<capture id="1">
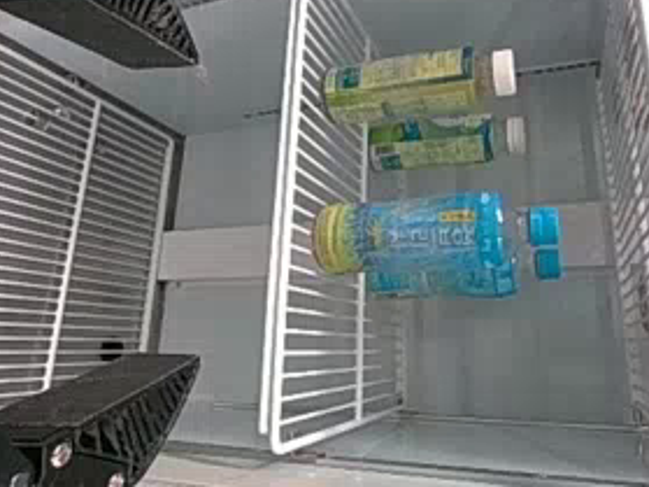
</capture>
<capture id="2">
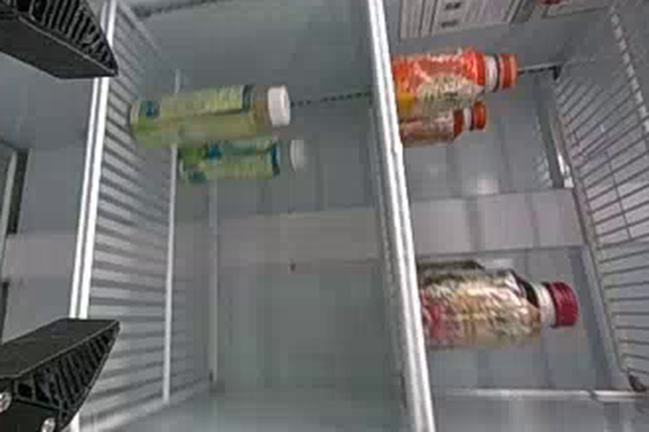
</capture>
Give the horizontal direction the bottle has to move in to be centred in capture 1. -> left
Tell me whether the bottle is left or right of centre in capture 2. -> left
